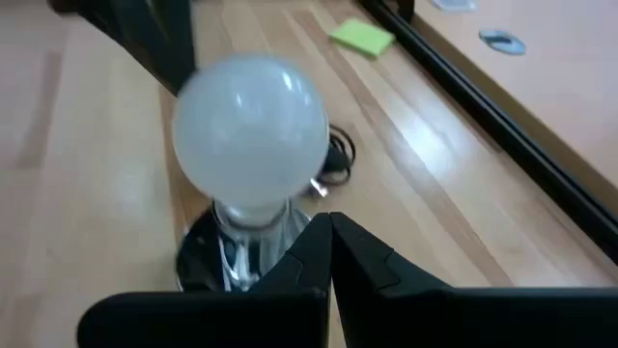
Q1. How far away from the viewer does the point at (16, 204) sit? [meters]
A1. 0.223

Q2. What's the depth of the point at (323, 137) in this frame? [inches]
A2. 5.2

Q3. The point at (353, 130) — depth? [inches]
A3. 12.8

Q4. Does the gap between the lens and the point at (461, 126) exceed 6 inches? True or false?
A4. True

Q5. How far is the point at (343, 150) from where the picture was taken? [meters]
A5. 0.300

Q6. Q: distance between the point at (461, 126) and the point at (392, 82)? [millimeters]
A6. 98

